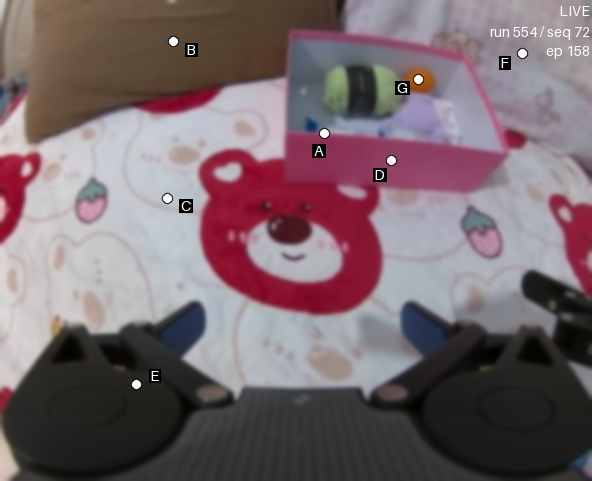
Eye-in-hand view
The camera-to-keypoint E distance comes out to 0.06m.
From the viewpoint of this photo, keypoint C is 0.39m away.
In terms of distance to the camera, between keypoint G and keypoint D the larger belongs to keypoint G.
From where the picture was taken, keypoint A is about 0.30m away.
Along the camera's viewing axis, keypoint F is 0.34m out.
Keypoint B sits 0.38m from the camera.
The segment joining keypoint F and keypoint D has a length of 0.36m.
